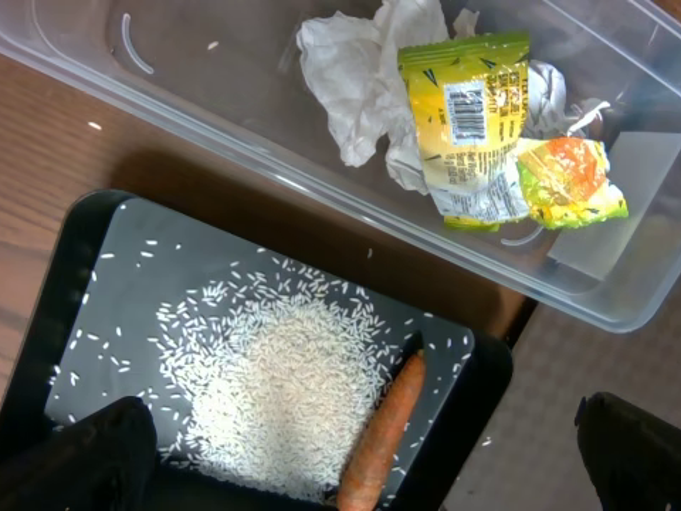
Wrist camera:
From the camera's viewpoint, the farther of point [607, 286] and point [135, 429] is point [607, 286].
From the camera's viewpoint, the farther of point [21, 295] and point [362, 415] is point [362, 415].
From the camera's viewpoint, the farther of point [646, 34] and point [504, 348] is point [504, 348].
